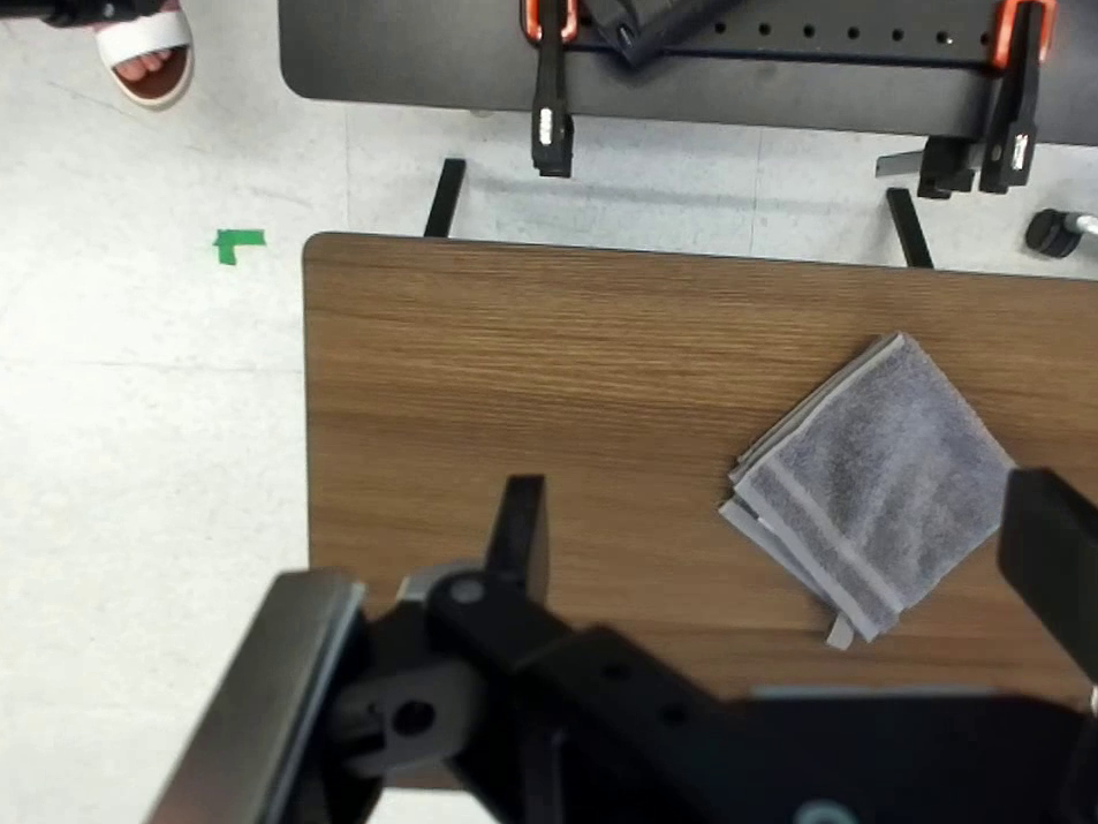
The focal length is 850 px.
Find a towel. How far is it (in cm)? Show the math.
Location: (869, 482)
Edge pixels: (786, 566), (969, 408)
Size in pixels = √((969 - 786)² + (566 - 408)²) = 242 px
Real size ≈ 17.4 cm
Distance from the camera = focal length · real size / size in pixels = 850 · 17.4 / 242 = 61.1 cm
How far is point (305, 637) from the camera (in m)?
0.101
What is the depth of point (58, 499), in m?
1.347
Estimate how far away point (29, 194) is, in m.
1.226
